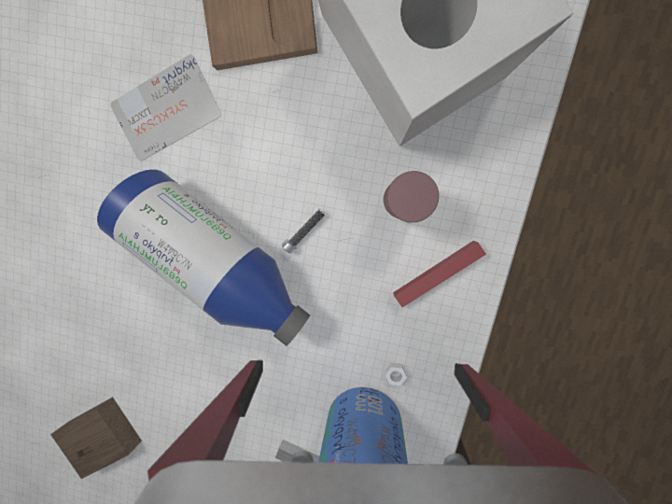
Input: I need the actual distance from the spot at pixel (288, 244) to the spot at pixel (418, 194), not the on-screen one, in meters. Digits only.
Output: 0.114
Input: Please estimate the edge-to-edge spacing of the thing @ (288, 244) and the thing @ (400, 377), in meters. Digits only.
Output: 0.128
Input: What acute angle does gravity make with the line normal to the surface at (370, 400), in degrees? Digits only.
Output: 90
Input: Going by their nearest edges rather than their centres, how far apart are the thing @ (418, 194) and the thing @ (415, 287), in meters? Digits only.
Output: 0.044
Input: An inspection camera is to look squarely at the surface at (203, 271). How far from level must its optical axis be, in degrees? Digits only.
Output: 79
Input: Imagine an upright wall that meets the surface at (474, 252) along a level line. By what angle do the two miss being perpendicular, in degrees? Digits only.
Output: 1
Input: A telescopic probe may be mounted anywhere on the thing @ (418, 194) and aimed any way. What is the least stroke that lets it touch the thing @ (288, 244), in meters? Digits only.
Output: 0.048
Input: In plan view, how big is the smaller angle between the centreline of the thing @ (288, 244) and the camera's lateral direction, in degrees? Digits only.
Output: 46
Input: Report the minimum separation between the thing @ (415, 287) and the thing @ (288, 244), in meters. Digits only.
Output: 0.085
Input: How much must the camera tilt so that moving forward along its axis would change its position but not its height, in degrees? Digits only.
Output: 79
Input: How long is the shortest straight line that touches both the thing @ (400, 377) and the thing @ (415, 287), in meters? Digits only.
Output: 0.054
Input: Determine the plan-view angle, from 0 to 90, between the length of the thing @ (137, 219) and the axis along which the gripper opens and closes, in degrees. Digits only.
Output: 37
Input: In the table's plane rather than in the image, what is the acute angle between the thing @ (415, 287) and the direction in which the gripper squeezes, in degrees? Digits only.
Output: 37
